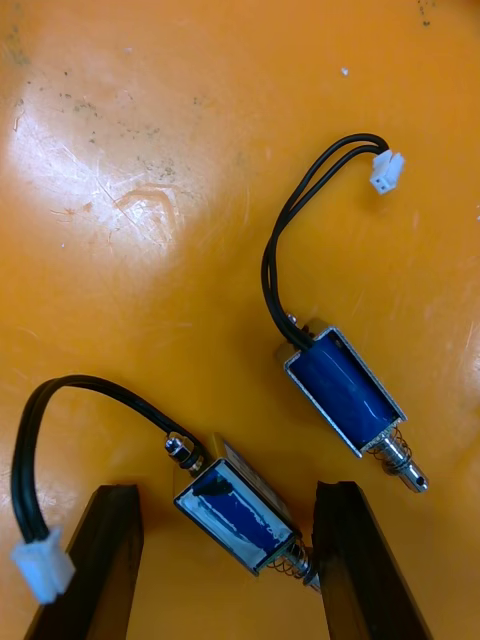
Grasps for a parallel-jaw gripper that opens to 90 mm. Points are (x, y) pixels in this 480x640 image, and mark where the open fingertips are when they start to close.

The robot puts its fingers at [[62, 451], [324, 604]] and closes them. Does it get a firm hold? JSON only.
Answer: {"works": false, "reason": "slips"}

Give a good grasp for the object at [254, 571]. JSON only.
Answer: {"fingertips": [[174, 532], [283, 433]]}

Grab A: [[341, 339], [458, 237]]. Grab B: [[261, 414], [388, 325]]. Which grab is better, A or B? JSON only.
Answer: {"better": "B", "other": "finger_hits_object"}

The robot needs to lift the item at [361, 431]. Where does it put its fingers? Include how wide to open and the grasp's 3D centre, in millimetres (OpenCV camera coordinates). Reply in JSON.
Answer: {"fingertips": [[259, 411], [379, 315]], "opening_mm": 38, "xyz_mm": [22, 13, 99]}

